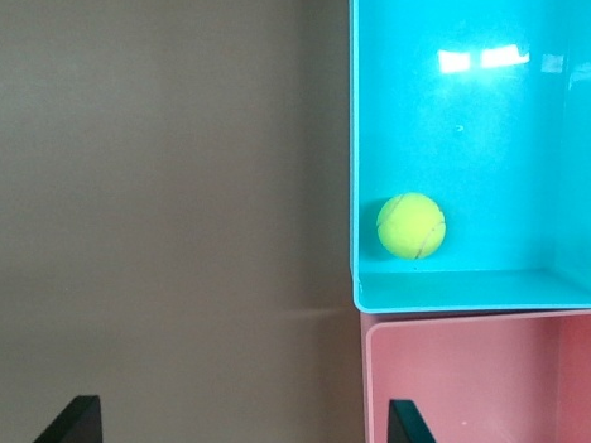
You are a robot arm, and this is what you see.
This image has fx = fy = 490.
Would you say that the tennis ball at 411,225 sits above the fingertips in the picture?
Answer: yes
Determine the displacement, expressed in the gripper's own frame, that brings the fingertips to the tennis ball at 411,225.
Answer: 5.4in right / 1.3in up / 11.9in forward
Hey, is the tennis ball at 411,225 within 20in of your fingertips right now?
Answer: yes
